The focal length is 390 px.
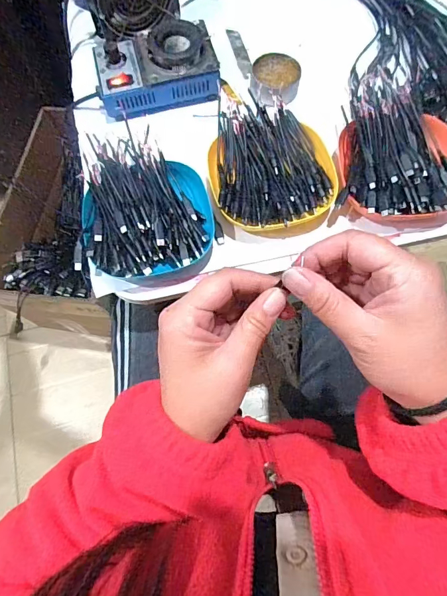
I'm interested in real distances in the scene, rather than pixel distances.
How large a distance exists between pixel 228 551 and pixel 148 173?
36.3cm

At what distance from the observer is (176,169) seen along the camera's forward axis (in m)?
0.44

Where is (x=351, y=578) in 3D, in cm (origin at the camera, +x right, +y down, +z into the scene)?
(6.2, 13.5, 18.7)

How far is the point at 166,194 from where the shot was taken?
42.8 cm

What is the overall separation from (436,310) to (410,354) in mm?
28

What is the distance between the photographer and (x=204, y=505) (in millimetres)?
250

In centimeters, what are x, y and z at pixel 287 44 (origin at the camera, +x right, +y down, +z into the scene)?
(9.0, -35.5, 54.4)

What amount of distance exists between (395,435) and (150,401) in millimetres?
159

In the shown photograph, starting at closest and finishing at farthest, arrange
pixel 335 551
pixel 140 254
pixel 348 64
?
1. pixel 335 551
2. pixel 140 254
3. pixel 348 64

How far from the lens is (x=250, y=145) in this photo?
0.44m

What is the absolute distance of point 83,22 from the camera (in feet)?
1.87

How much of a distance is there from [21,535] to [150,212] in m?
0.30

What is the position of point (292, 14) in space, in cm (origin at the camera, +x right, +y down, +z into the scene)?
(10.1, -41.4, 56.6)

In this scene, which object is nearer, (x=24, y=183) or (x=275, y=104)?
(x=275, y=104)

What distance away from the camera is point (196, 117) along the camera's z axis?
1.601 ft

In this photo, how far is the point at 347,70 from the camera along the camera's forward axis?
1.680 feet

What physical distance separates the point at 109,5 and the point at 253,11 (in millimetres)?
207

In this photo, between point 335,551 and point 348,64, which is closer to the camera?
point 335,551

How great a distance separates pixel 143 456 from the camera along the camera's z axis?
234mm

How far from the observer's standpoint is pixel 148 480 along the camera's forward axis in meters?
0.23

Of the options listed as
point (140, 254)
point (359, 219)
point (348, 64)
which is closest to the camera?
point (140, 254)

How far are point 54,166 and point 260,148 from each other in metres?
0.62

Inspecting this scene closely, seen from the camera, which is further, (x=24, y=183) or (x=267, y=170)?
(x=24, y=183)
